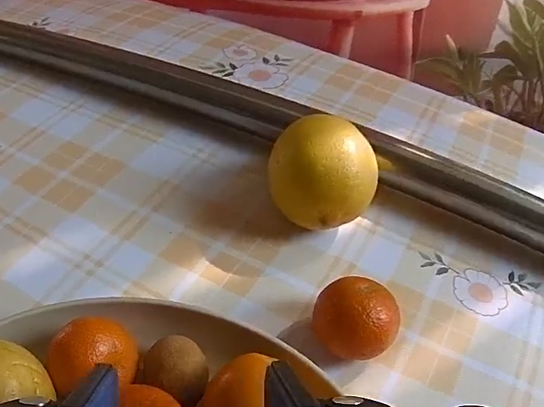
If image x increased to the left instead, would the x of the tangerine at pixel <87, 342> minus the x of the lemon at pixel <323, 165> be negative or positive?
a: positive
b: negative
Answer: a
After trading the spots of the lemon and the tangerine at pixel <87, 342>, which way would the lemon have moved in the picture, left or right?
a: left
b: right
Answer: a
